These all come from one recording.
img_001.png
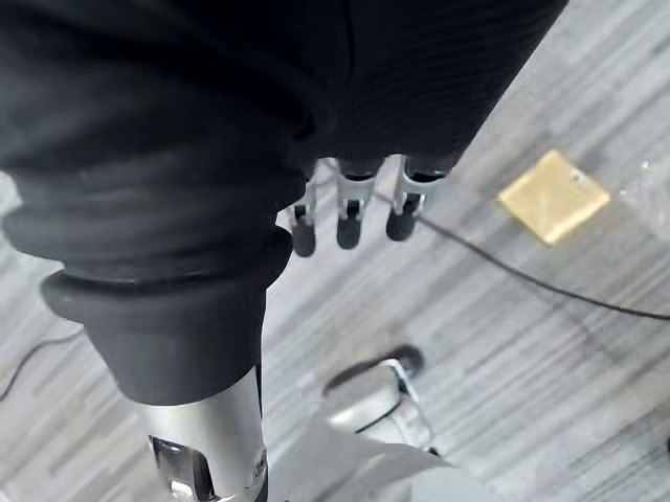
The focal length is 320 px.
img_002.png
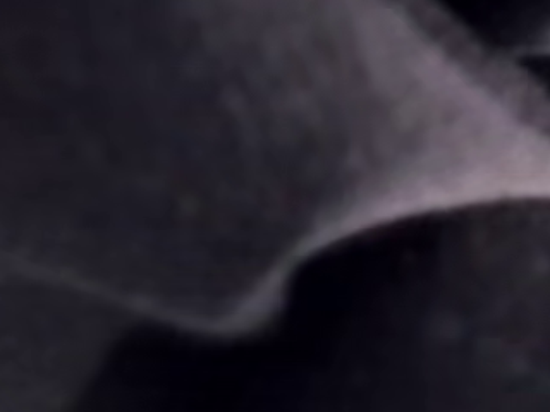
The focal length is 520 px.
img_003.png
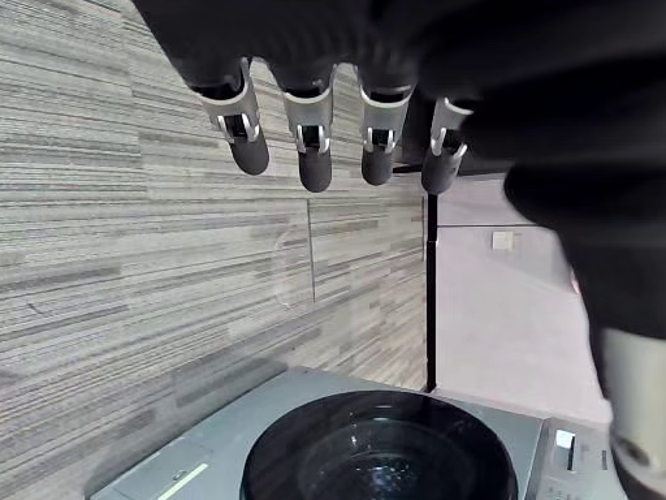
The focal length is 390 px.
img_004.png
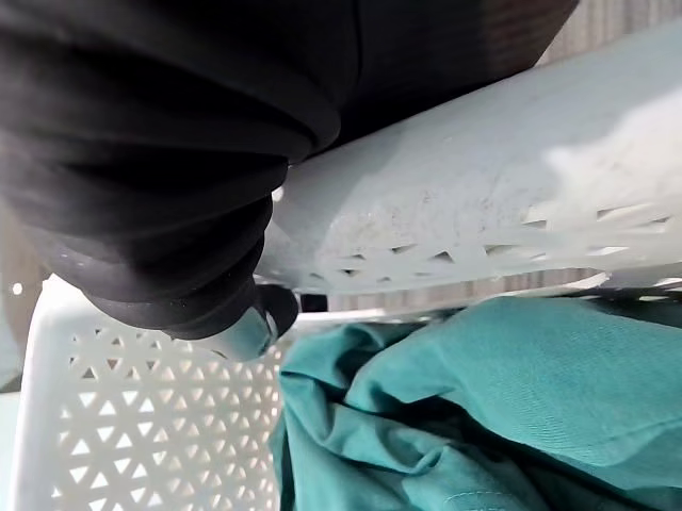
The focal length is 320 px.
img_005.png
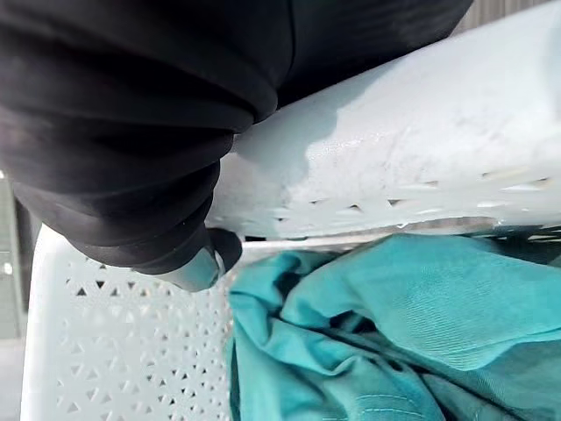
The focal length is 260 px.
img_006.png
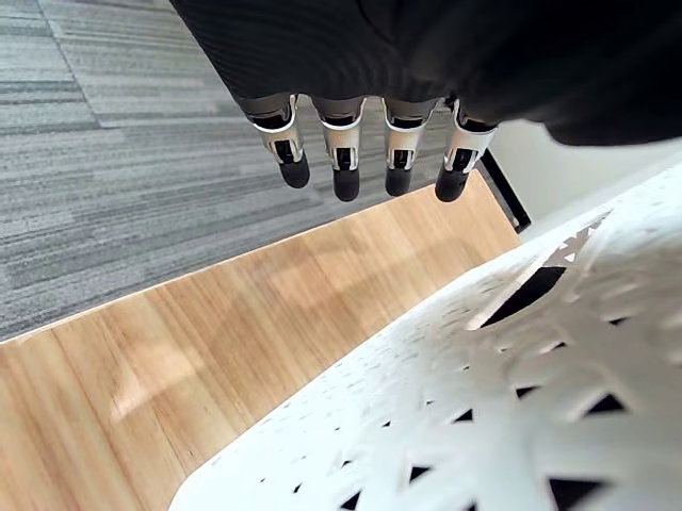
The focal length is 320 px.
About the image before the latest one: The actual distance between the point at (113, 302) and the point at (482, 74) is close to 7 in.
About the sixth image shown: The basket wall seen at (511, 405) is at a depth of 2 in.
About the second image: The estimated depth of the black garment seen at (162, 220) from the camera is 2 in.
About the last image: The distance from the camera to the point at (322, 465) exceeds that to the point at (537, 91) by 1 in.
